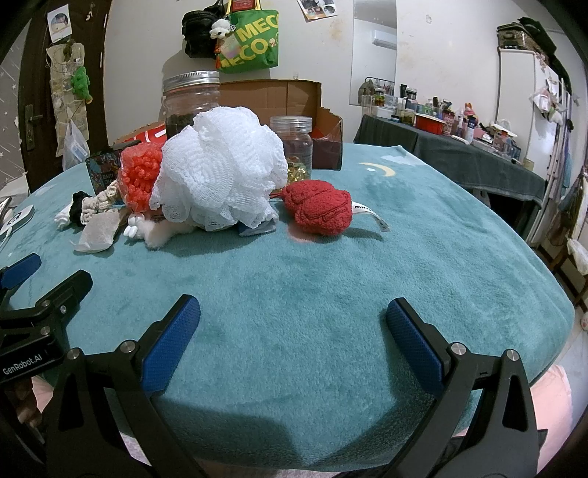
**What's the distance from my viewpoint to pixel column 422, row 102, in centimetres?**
That's 113.7 cm.

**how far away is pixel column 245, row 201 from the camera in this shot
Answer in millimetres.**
That's 130 mm.

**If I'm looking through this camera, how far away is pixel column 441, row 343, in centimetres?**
It's 6.3 cm away.

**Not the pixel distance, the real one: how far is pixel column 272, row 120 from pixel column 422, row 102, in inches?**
Around 59.3 in, point to point.

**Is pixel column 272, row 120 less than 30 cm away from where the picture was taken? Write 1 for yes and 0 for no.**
1

